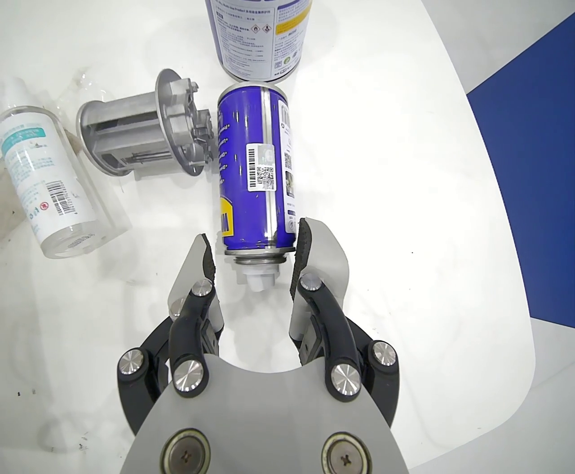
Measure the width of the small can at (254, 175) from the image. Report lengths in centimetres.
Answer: 4.0 centimetres
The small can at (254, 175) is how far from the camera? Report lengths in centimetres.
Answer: 11.4 centimetres
